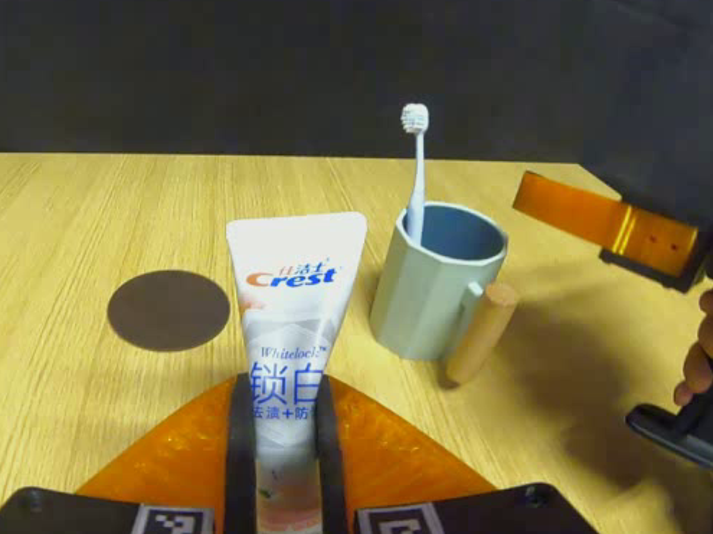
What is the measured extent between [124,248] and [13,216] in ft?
0.479

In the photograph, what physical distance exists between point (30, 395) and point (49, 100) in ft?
1.605

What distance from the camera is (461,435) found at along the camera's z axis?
0.299 metres

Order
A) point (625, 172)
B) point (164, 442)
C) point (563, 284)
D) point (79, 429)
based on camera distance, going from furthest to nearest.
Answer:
point (625, 172)
point (563, 284)
point (79, 429)
point (164, 442)

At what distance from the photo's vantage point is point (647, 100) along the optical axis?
2.496 feet

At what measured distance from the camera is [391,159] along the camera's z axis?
72.0 cm

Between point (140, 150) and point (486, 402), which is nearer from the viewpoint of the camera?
point (486, 402)

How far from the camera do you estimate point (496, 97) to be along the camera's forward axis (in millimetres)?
676

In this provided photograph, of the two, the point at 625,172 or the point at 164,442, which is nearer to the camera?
the point at 164,442

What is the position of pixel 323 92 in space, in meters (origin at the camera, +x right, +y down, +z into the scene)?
(-0.042, -0.278, 0.602)

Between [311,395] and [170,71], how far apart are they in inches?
21.94

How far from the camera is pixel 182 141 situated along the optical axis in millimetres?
601

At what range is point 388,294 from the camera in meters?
0.340

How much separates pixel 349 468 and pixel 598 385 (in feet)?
1.102

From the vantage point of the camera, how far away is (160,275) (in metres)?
0.371

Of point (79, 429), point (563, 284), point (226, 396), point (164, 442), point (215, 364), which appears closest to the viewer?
point (164, 442)

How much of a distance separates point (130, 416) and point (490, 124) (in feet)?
2.301

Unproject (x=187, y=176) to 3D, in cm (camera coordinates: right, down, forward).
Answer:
(-21.6, -12.8, 54.5)

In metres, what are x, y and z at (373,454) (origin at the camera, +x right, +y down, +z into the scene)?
(0.006, 0.056, 0.111)

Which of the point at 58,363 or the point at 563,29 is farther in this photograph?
the point at 563,29

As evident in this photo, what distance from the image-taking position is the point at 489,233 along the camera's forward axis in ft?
1.081

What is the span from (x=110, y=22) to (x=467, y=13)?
0.499 meters

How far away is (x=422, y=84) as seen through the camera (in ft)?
2.051
